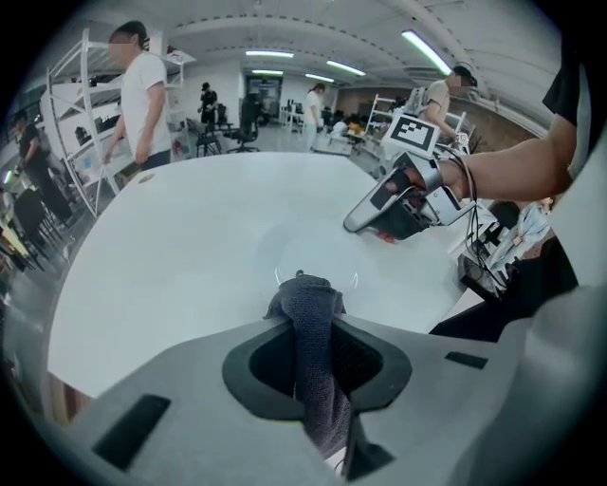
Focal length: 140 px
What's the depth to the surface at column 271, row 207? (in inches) The camera is 10.4 in from the surface at column 271, row 207.
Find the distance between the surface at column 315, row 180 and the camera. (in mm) 360 mm.
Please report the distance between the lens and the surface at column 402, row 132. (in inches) It's roughly 5.7 in from the lens.
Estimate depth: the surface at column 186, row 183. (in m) Its depth is about 0.272 m.
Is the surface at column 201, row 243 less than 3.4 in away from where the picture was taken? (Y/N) N
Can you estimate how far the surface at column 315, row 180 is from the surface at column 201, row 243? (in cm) Best guess: 29.8 cm.
